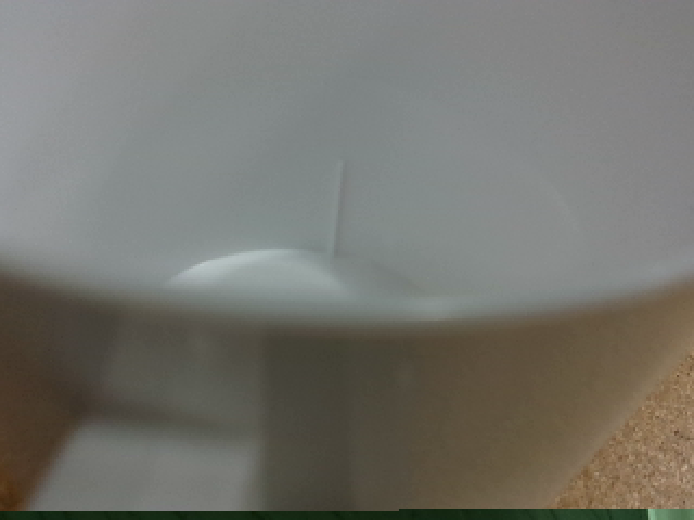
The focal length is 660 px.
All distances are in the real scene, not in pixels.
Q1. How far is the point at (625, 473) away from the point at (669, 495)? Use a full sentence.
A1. The Euclidean distance from the point at (625, 473) to the point at (669, 495) measures 0.5 in.

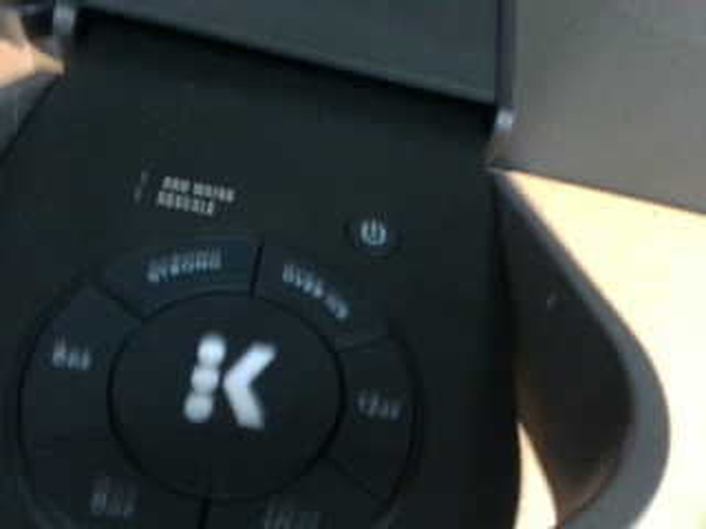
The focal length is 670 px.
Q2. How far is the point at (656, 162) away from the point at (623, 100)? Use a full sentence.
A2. The Euclidean distance from the point at (656, 162) to the point at (623, 100) measures 3.1 in.

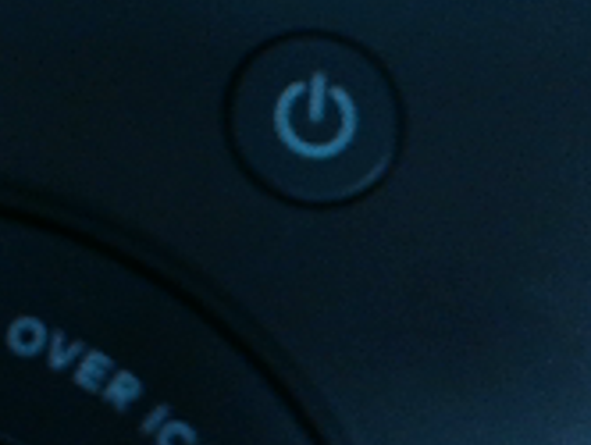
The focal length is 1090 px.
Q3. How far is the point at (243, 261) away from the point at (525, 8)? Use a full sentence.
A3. The Euclidean distance from the point at (243, 261) to the point at (525, 8) measures 1.1 in.

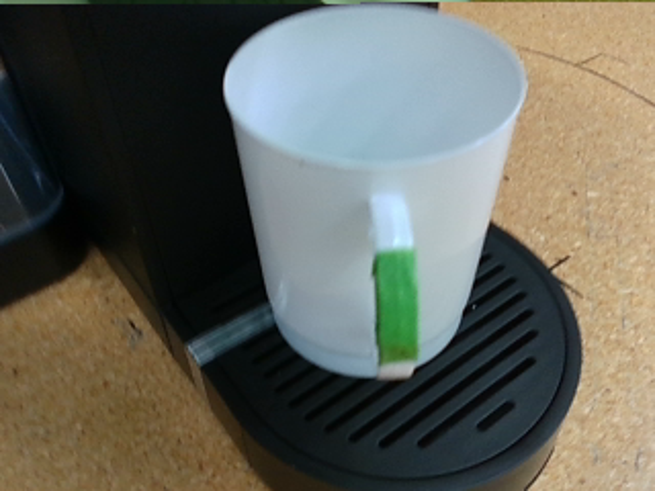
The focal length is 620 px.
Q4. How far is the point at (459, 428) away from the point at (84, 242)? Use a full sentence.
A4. The Euclidean distance from the point at (459, 428) to the point at (84, 242) measures 6.9 in.

